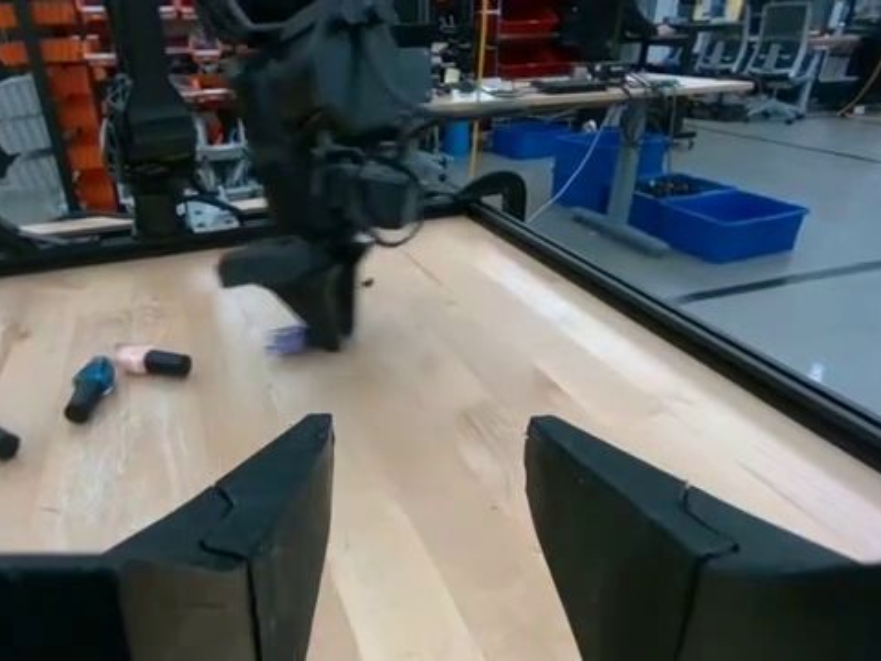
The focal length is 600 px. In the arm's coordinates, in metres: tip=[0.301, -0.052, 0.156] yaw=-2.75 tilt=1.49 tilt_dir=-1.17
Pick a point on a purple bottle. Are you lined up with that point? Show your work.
Purple bottle: pixel (287, 338)
Where the gripper would land if lowered straight down: below the picture
Gap right in the picture ≈ -0.083 m
Gap up in the picture ≈ 0.328 m
Picture right, in the arm's axes = (cos(yaw), sin(yaw)) = (cos(-2.75), sin(-2.75)) = (-0.924, -0.382)
Picture up, in the arm's axes = (-sin(yaw), cos(yaw)) = (0.382, -0.924)
Move = gap right × picture right + gap up × picture up = -0.083 × (-0.924, -0.382) + 0.328 × (0.382, -0.924) = (0.202, -0.271) m
Goal = tip + move = (0.301, -0.052) + (0.202, -0.271) = (0.503, -0.323) m
Distance to move = √(0.202² + (-0.271)²) = 0.338 m
Lined up (within 0.02 m)? 0.338 ≥ 0.02, so no
